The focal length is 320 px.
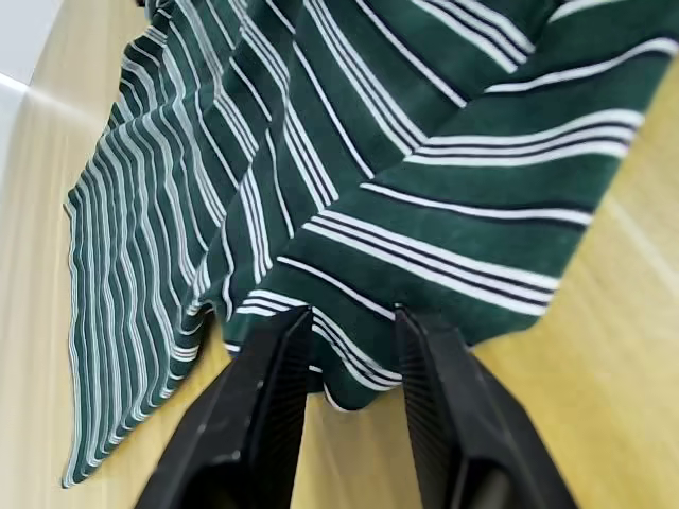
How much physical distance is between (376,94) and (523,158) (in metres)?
0.059

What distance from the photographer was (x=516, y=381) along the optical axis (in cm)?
8.9

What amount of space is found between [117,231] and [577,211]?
290 mm

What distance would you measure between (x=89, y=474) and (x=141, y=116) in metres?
0.260

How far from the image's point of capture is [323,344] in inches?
4.38

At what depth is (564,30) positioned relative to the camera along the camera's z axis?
0.090 metres

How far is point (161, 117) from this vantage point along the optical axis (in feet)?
0.753

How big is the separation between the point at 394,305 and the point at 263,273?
0.059 m

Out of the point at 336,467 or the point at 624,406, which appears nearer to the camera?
the point at 624,406

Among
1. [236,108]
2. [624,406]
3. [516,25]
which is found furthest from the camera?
[236,108]

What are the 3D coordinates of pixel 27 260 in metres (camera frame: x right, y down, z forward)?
(-0.393, -0.019, 0.393)

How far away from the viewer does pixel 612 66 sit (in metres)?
0.084

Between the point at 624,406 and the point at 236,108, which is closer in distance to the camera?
the point at 624,406

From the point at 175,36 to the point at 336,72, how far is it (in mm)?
195

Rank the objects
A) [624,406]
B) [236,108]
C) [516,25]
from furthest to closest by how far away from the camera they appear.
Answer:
[236,108] → [516,25] → [624,406]

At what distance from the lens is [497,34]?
10.2cm

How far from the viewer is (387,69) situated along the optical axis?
0.118m

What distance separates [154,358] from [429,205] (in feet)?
0.578

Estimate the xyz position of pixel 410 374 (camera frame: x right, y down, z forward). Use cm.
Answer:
(1.6, 2.5, 7.9)

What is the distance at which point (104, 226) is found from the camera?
0.266 meters

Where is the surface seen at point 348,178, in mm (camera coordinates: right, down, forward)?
(1, -36, 118)

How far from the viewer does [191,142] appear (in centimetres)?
20.5
